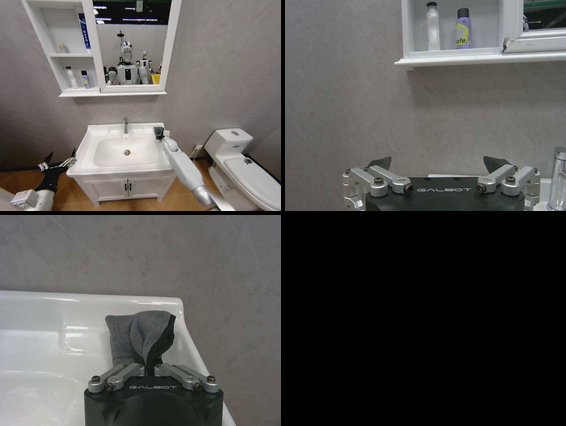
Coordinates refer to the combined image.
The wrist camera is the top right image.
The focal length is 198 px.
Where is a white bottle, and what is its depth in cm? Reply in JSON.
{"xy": [433, 26], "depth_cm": 55.3}
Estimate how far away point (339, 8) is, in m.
0.65
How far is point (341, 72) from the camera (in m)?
0.68
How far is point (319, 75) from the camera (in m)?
0.69
